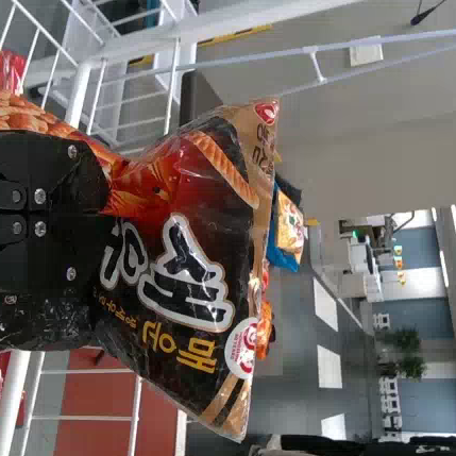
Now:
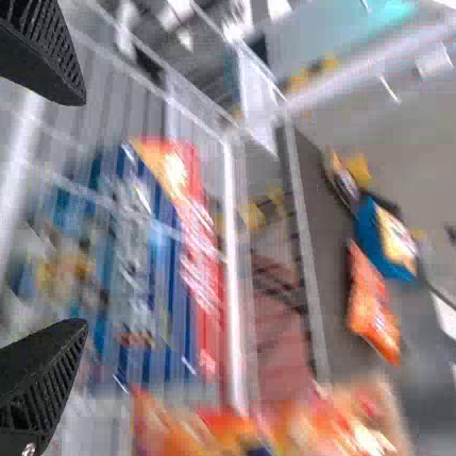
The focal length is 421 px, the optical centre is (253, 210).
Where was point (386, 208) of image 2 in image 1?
[288, 195]
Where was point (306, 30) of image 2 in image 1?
out of view
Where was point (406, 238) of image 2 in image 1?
[300, 228]
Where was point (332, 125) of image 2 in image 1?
[250, 93]
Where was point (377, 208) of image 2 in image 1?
[280, 194]
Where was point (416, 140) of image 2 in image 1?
[331, 129]
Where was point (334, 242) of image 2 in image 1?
hidden
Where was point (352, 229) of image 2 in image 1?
hidden
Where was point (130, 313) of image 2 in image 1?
out of view
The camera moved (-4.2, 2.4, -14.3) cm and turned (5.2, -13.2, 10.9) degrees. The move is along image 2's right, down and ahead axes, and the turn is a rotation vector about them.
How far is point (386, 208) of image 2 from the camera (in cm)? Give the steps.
Match in image 1: (288, 195)
Lens distortion: small
Without the rotation = (288, 195) rotated by (-5.2, 13.2, -10.9) degrees = (389, 217)
Disparity in y = 217 − 208 = 9 px, too small to triangulate
Depth ≈ 149.2 cm
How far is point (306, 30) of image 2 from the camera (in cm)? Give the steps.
Match in image 1: out of view, so can't triangulate
Depth ≈ 206.3 cm
